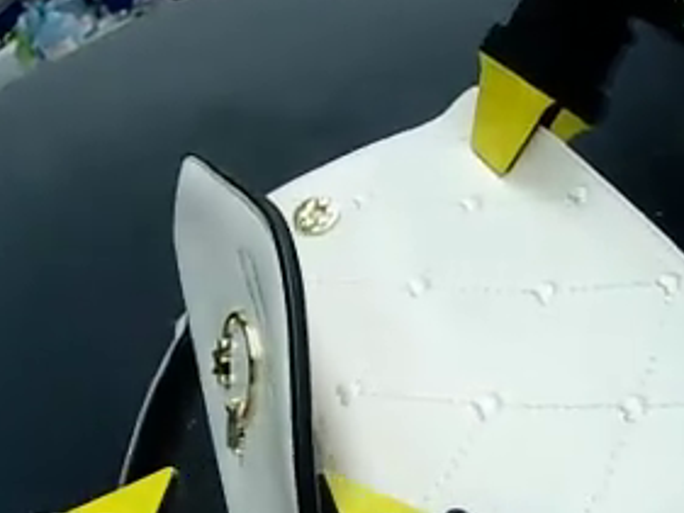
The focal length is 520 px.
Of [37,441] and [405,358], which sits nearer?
[405,358]

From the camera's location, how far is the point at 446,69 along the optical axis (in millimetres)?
323

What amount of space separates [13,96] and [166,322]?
53.9 centimetres

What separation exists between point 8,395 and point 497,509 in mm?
244

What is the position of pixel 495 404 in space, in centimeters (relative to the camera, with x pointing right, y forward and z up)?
(4.4, 13.7, -4.0)

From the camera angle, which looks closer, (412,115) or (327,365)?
(327,365)

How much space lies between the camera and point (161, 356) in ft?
0.73

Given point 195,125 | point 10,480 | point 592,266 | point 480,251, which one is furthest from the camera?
point 195,125

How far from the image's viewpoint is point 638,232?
146mm

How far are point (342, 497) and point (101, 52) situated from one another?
2.025 feet

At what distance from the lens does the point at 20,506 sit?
180mm

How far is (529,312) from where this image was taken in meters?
0.15

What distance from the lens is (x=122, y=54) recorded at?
1.682 ft

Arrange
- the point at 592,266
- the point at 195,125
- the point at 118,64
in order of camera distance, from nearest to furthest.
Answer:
the point at 592,266
the point at 195,125
the point at 118,64

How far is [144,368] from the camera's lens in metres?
0.22

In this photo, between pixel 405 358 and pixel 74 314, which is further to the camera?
pixel 74 314

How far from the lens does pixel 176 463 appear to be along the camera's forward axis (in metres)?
0.18

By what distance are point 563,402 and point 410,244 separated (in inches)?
2.99

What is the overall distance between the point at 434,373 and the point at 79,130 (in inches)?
15.70

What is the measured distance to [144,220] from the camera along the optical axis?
294 millimetres

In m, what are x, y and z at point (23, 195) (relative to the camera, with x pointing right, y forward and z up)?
(-0.258, 0.363, 0.055)

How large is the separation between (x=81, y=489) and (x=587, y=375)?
19.8cm

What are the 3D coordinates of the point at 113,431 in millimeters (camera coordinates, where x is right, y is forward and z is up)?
(-99, 200, -77)
